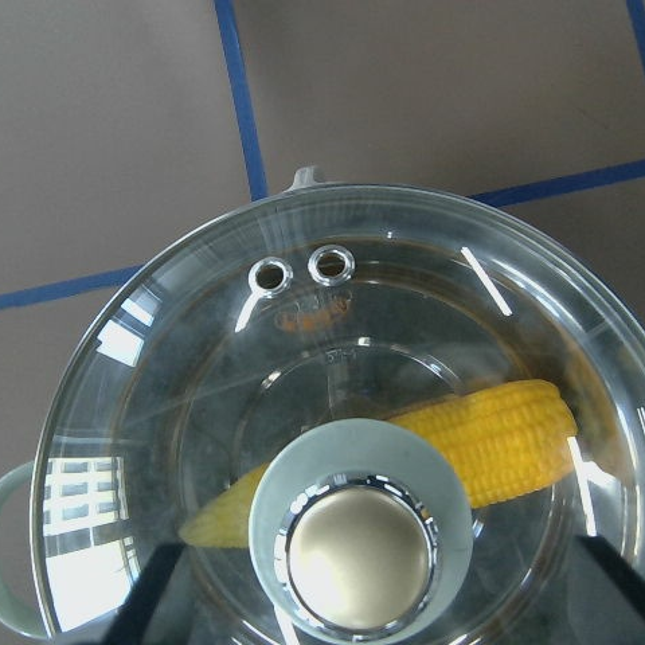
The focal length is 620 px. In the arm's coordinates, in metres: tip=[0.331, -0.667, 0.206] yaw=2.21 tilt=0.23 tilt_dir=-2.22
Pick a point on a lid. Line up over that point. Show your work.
Lid: pixel (215, 319)
Spot straight below the gripper: (375, 547)
Offset right in the image ≈ -0.065 m
Offset up in the image ≈ 0.073 m
Image right, in the arm's axes = (cos(yaw), sin(yaw)) = (cos(2.21), sin(2.21)) = (-0.597, 0.803)
Image up, in the arm's axes = (-sin(yaw), cos(yaw)) = (-0.803, -0.597)
Move = offset right · image right + offset up · image up = -0.065 · (-0.597, 0.803) + 0.073 · (-0.803, -0.597) = (-0.020, -0.096) m
Target = tip + move = (0.331, -0.667) + (-0.020, -0.096) = (0.311, -0.763) m
Length of the move = √((-0.020)² + (-0.096)²) = 0.098 m
Lined up to begin with (within 0.02 m)? 0.098 ≥ 0.02, so no
